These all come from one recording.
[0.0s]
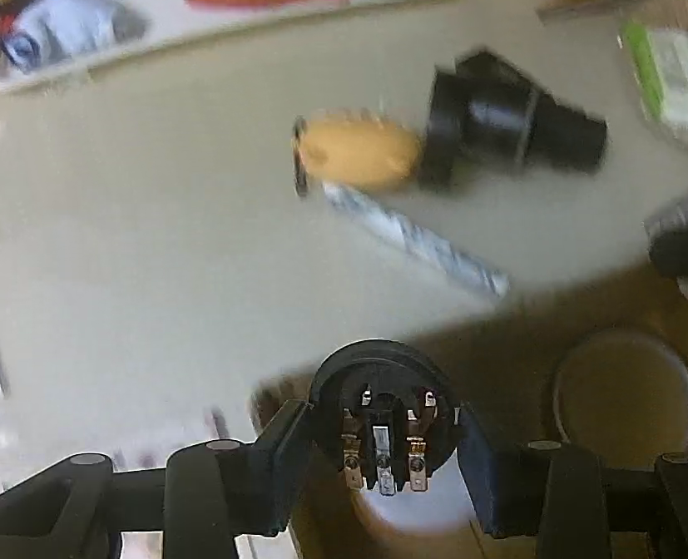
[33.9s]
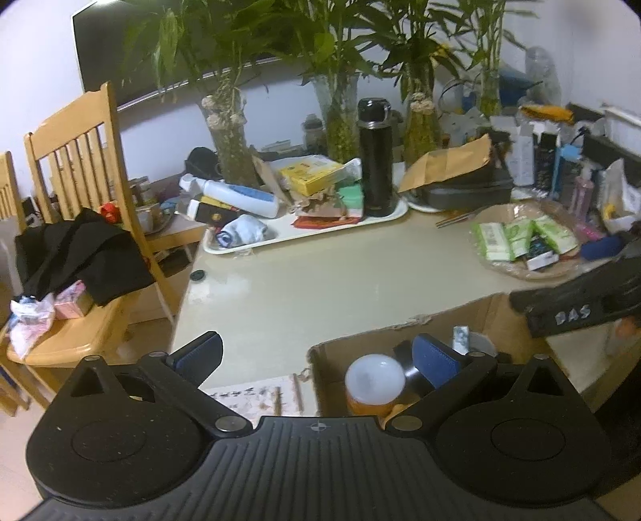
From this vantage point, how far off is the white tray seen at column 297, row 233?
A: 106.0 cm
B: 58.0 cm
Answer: B
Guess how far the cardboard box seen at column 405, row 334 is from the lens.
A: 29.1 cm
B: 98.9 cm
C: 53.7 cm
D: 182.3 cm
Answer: A
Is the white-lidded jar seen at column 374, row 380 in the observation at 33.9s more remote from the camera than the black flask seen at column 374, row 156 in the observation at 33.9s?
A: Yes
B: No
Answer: B
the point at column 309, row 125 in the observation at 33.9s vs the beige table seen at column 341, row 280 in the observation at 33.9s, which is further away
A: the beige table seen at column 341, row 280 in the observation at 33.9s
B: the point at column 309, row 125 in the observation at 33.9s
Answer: B
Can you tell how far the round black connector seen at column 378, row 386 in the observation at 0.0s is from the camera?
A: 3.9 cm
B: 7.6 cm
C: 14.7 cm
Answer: C
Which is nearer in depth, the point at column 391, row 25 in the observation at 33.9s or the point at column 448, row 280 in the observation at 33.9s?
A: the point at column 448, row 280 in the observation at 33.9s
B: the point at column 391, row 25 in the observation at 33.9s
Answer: A
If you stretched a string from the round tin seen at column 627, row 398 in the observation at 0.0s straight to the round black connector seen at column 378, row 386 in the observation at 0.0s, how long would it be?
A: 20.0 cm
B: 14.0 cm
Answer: A
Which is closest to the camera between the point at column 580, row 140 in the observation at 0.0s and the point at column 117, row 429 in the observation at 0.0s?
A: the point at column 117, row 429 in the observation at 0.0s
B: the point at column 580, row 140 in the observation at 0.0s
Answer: A
